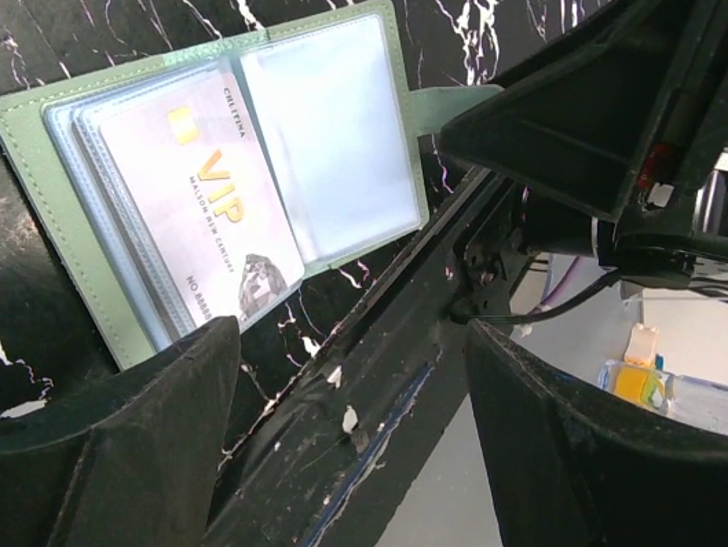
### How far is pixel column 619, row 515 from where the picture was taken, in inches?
2.5 in

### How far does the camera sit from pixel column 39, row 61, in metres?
0.155 m

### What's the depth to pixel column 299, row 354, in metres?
0.255 m

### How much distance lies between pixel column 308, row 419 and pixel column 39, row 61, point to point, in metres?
0.191 m

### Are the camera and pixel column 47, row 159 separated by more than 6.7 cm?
Yes

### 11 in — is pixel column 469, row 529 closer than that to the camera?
No

